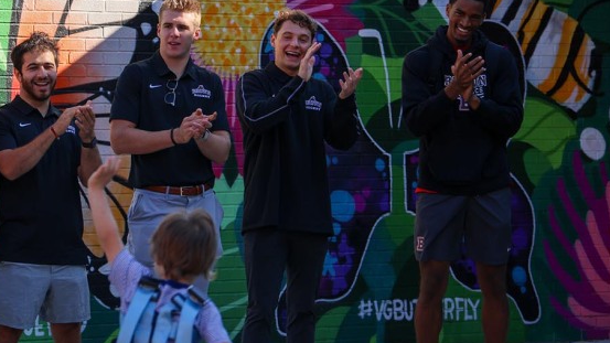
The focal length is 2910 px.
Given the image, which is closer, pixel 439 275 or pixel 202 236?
pixel 202 236

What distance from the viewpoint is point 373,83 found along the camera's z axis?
20.3 meters

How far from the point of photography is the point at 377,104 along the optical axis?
66.8 ft

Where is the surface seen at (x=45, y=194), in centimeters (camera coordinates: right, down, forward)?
(-126, 11, 1412)

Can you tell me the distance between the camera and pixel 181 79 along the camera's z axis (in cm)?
1470

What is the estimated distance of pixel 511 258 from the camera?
69.7 ft

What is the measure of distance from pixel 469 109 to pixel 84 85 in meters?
3.69

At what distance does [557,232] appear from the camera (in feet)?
70.5

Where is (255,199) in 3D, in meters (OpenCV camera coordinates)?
(-0.26, 0.14, 15.13)

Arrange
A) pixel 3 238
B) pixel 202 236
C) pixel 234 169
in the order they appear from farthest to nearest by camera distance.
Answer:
pixel 234 169, pixel 3 238, pixel 202 236

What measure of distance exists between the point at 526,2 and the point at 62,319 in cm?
777

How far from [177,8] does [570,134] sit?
7616mm

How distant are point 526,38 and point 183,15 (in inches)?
283

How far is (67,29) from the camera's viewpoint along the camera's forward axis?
60.6 feet

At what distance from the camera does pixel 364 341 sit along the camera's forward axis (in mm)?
20332

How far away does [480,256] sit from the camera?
15893 millimetres

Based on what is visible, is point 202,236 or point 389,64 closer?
point 202,236

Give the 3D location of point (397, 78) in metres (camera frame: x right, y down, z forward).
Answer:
(0.65, -0.65, 20.46)

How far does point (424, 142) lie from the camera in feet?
52.8

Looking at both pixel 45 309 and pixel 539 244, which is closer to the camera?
pixel 45 309

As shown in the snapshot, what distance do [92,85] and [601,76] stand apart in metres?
4.70

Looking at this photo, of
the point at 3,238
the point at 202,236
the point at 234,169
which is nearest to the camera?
the point at 202,236

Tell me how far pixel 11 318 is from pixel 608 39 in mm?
8747
